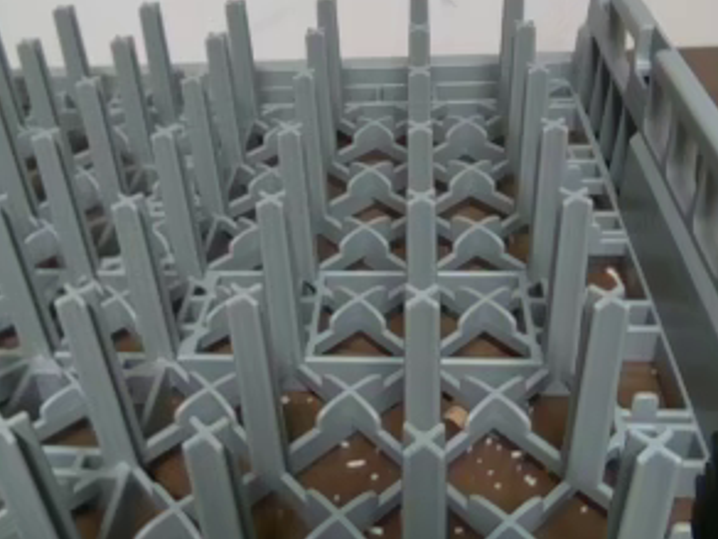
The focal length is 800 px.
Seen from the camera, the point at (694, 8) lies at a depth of 57.0 cm.
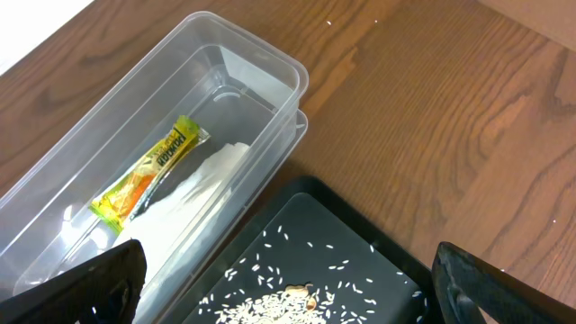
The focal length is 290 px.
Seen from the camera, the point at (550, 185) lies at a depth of 30.4 cm.
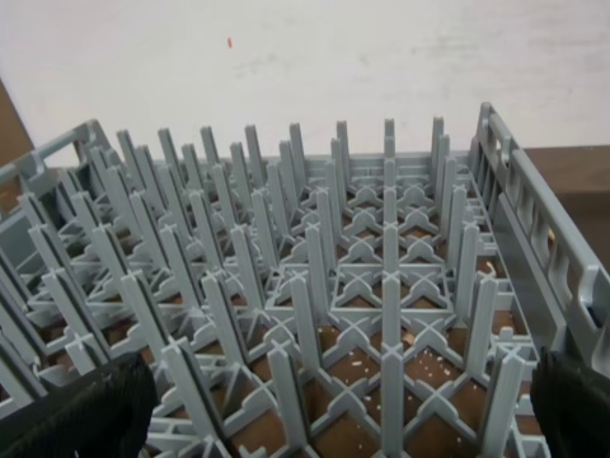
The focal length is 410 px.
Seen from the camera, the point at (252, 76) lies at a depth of 56.8 cm.
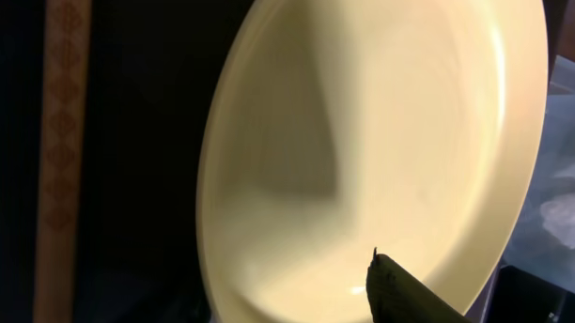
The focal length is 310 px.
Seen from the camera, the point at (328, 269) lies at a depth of 12.4 cm.
